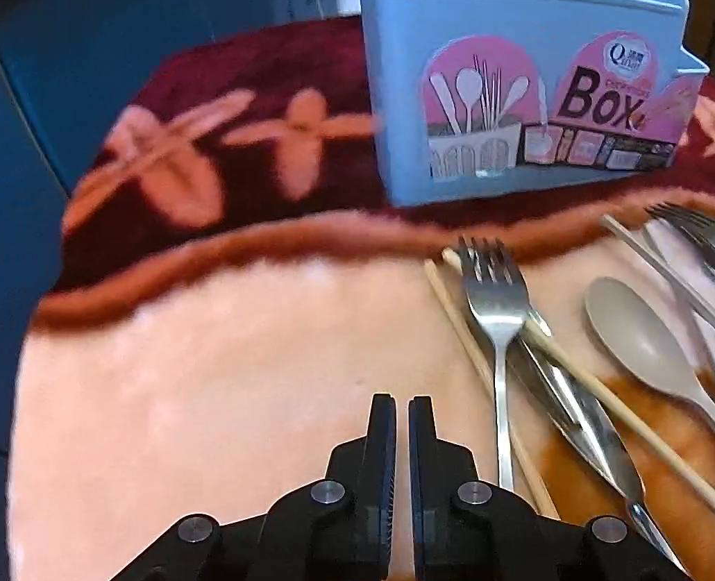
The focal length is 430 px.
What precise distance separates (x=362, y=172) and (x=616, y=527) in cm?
20.0

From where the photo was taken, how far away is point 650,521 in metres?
0.097

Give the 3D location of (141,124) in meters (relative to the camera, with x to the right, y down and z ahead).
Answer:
(-0.173, -0.130, 0.291)

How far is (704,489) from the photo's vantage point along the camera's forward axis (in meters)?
0.097

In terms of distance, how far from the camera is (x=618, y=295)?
0.468 feet

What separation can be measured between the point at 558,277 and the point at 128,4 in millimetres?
764

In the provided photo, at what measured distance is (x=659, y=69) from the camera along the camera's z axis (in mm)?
149

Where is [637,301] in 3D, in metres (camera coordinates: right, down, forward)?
(0.108, 0.004, 0.140)

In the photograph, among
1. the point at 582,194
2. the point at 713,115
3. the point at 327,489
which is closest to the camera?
the point at 327,489

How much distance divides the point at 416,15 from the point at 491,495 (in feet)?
0.494

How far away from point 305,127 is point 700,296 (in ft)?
0.766

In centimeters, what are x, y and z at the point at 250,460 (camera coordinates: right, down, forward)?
(-3.7, 5.7, 13.5)

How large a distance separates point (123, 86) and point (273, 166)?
575mm

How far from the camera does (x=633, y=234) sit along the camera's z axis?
17.2 centimetres

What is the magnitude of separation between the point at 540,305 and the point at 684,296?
6.9 centimetres

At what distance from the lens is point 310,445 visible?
136 mm

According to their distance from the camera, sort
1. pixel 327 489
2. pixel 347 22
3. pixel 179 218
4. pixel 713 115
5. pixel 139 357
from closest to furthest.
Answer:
pixel 327 489
pixel 139 357
pixel 179 218
pixel 713 115
pixel 347 22

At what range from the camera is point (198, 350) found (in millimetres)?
162

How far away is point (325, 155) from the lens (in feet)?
0.761

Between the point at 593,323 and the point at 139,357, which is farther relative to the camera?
the point at 139,357

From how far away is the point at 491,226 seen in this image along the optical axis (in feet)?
0.605

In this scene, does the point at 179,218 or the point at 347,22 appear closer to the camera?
the point at 179,218

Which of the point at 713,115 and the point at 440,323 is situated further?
the point at 713,115
